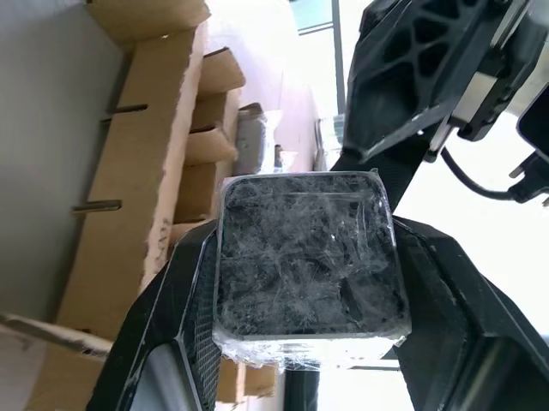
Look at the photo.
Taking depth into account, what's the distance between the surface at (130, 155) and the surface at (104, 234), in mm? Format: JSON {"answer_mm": 36}
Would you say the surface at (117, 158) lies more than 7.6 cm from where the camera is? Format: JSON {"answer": true}
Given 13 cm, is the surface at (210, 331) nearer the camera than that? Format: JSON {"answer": true}
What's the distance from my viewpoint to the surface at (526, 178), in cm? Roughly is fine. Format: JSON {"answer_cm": 15}
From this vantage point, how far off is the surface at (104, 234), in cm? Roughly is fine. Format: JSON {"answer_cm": 13}
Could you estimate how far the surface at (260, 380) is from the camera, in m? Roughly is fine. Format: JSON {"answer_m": 0.20}
